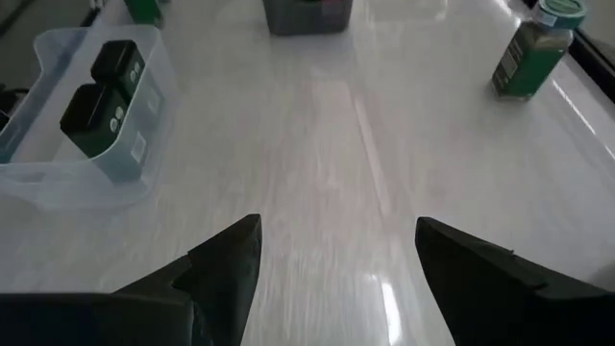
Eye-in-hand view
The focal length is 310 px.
To move the green-lidded jar @ (543, 37) farther from the frame's centre, would a left or right pan of the camera help?
Options: right | left
Answer:
left
Quick one, camera's view: which side of the green-lidded jar @ (543, 37) is closer to the gripper, right or left?
Options: left | right
Answer:
left
